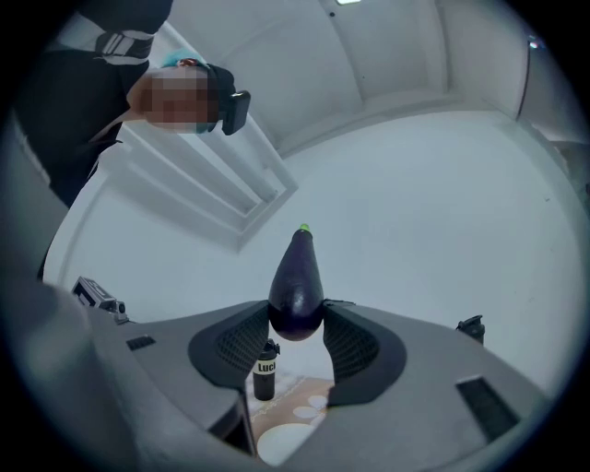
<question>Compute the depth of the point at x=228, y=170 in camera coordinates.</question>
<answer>900 millimetres.</answer>
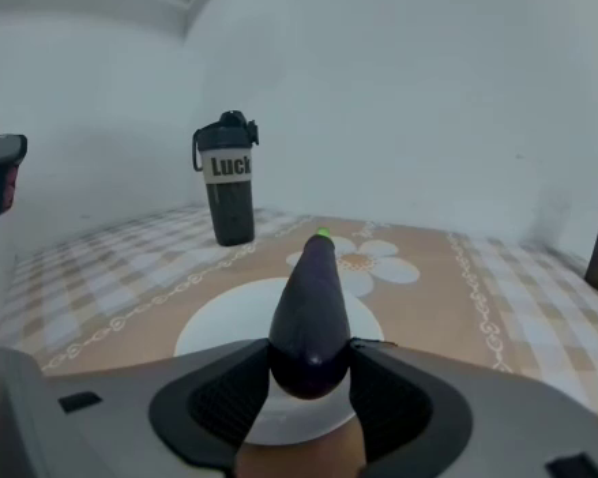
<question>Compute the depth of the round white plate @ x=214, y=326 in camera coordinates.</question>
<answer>160 millimetres.</answer>
